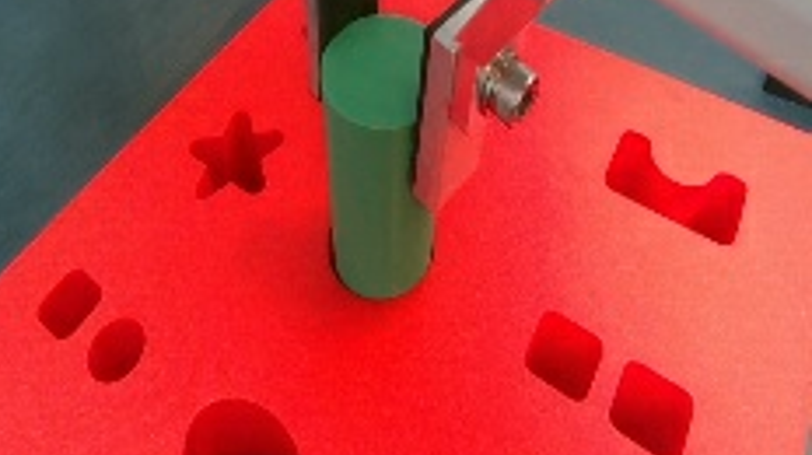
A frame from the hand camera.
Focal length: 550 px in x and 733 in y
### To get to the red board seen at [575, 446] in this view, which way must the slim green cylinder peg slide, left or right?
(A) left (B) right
B

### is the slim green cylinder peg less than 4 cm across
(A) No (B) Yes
B

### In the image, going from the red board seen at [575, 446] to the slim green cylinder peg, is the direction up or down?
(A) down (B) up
B

